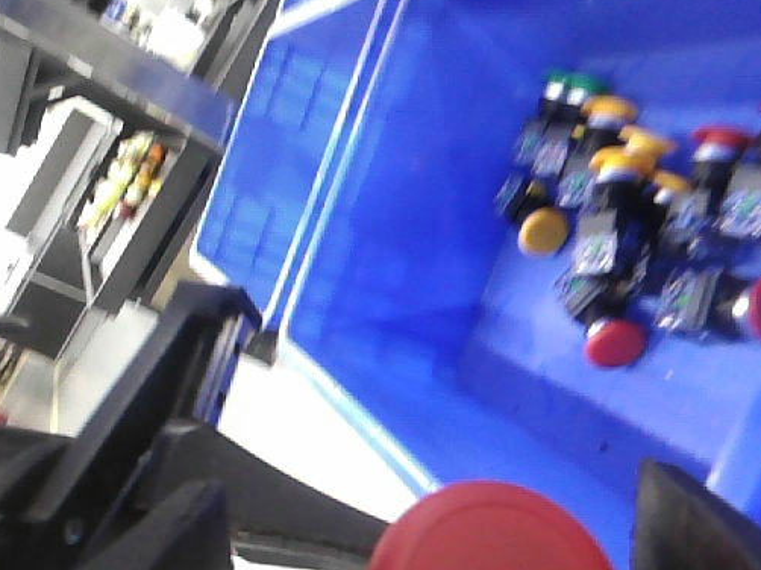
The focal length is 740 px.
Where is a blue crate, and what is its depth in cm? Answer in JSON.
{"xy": [435, 334], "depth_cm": 63.4}
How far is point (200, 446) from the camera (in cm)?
16.3
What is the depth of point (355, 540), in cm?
15.5
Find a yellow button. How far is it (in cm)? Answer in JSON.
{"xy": [543, 235], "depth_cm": 56.4}
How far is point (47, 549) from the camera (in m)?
0.149
